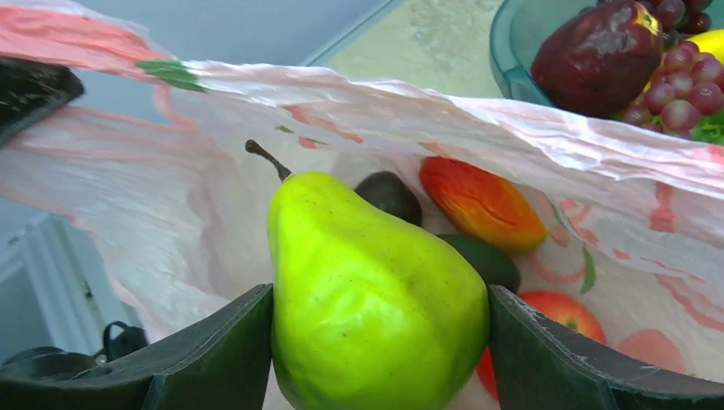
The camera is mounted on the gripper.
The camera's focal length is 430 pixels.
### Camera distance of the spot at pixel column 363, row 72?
About 18.7in from the camera.

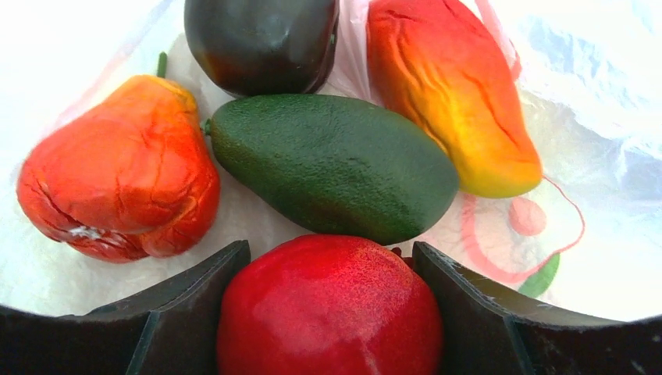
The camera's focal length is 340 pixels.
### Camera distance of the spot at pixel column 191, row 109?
About 5.1in from the camera.

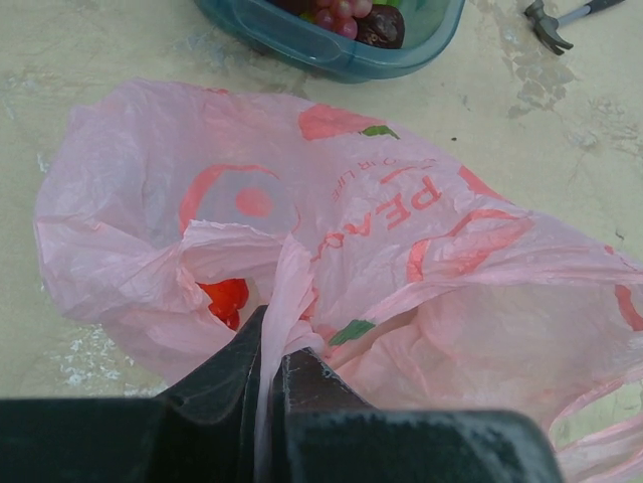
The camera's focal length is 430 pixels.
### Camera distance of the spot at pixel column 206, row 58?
About 14.5in from the camera.

